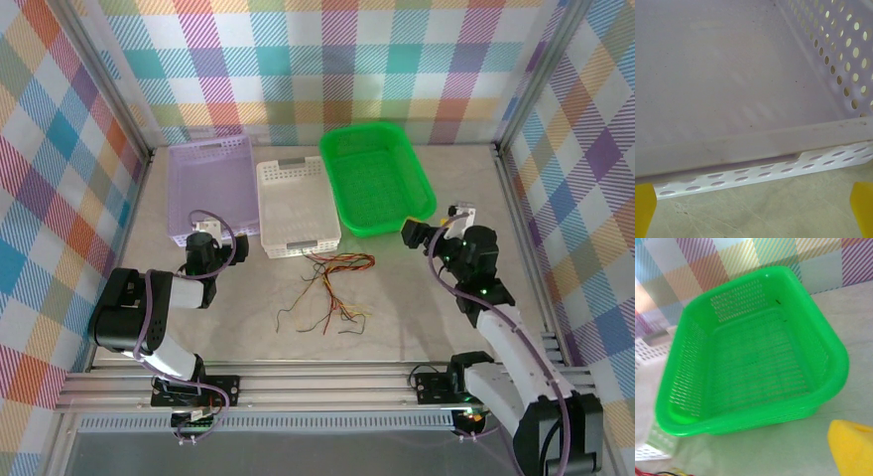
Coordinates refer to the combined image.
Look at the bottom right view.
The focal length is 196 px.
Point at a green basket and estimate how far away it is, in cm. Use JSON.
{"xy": [834, 361], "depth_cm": 21.9}
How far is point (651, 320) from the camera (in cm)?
68.1
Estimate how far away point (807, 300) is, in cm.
30.6
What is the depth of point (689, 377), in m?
0.371
